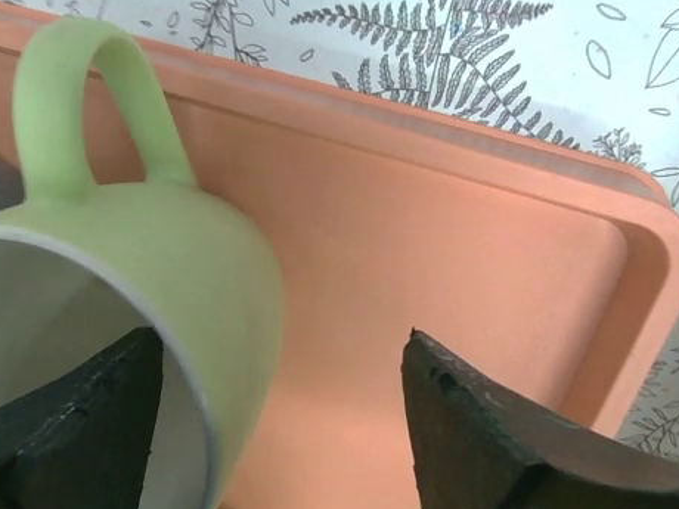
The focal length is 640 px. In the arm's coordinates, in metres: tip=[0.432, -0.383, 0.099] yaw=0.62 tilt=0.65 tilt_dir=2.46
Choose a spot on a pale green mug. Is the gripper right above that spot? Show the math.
Pale green mug: pixel (161, 257)
Where the gripper would land: (278, 343)
Gap right in the image ≈ -0.018 m
Gap up in the image ≈ 0.025 m
Image right, in the arm's axes = (cos(yaw), sin(yaw)) = (cos(0.62), sin(0.62)) = (0.814, 0.581)
Image up, in the arm's axes = (-sin(yaw), cos(yaw)) = (-0.581, 0.814)
Move = gap right · image right + gap up · image up = -0.018 · (0.814, 0.581) + 0.025 · (-0.581, 0.814) = (-0.029, 0.010) m
New position = tip + move = (0.432, -0.383) + (-0.029, 0.010) = (0.403, -0.373) m
Distance to move = √((-0.029)² + 0.010²) = 0.031 m
Lined up (within 0.02 m)? 0.031 ≥ 0.02, so no
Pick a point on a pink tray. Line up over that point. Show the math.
Pink tray: pixel (486, 257)
Where the gripper would land: (278, 343)
Gap right in the image ≈ 0.054 m
Gap up in the image ≈ 0.008 m
Image right, in the arm's axes = (cos(yaw), sin(yaw)) = (cos(0.62), sin(0.62)) = (0.814, 0.581)
Image up, in the arm's axes = (-sin(yaw), cos(yaw)) = (-0.581, 0.814)
Move = gap right · image right + gap up · image up = 0.054 · (0.814, 0.581) + 0.008 · (-0.581, 0.814) = (0.039, 0.038) m
New position = tip + move = (0.432, -0.383) + (0.039, 0.038) = (0.471, -0.345) m
Distance to move = √(0.039² + 0.038²) = 0.054 m
Lined up to begin with (within 0.02 m)? 0.054 ≥ 0.02, so no
